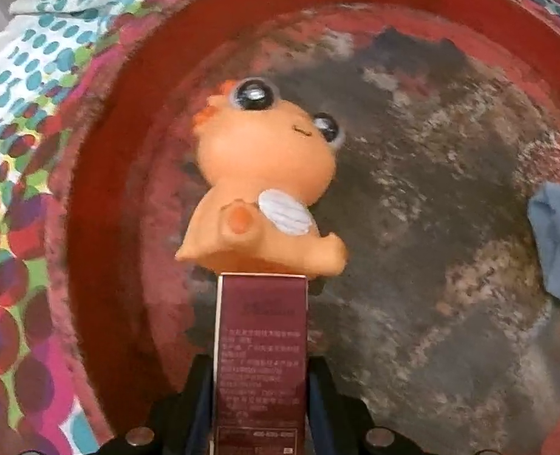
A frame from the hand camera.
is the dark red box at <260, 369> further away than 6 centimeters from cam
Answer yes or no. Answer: Yes
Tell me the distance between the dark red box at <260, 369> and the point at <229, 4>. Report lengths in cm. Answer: 17.0 centimeters
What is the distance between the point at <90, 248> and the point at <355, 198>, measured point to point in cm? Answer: 11.0 centimeters
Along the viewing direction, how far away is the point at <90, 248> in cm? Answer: 12.4 centimeters
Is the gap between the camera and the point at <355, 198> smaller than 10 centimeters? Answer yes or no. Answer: No
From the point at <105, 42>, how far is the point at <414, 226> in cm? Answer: 19.9 centimeters
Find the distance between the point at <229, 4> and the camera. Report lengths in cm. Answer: 16.6 centimeters
